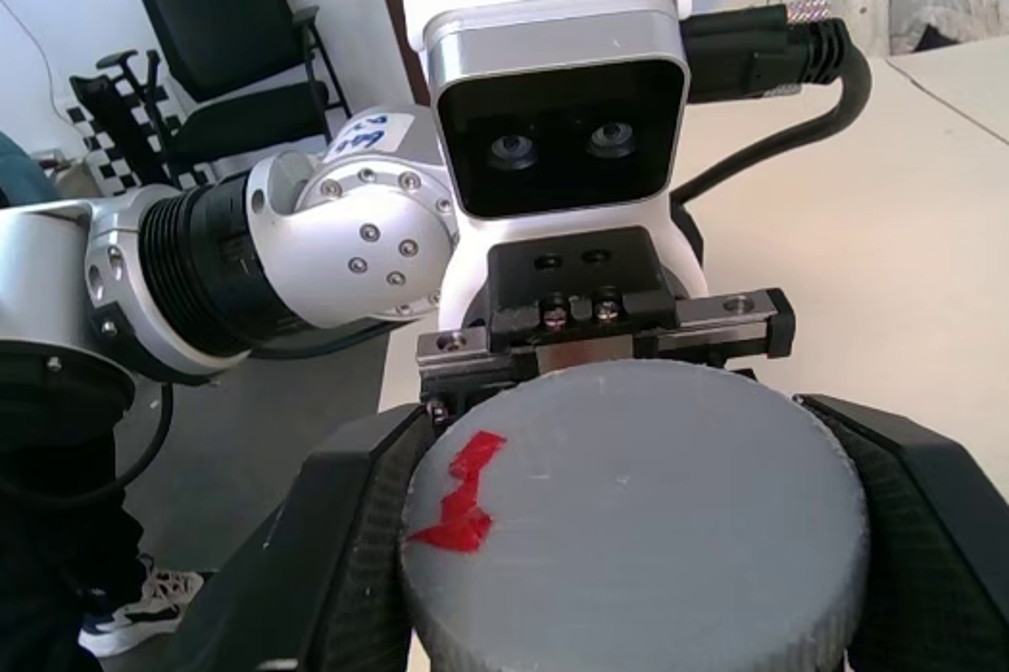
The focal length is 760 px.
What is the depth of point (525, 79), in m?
0.12
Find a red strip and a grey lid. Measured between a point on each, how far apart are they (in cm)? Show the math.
Red strip: at (464, 525), depth ≈ 7.8 cm
Grey lid: at (656, 598), depth ≈ 6.9 cm
Difference in the image plane ≈ 1.9 cm
Depth difference = 7.8 − 6.9 = 0.9 cm
Straight-line distance = √(difference in the image plane² + depth difference²) = √(1.9² + 0.9²) = 2.1 cm
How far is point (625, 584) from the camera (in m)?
0.07
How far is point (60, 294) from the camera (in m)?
0.25
